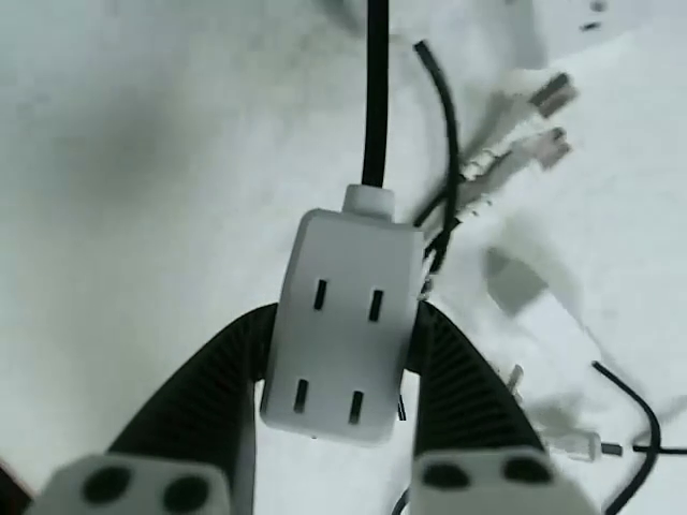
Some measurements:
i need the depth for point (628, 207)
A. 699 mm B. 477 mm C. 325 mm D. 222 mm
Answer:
D. 222 mm
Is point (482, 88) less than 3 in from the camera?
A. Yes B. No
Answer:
B. No
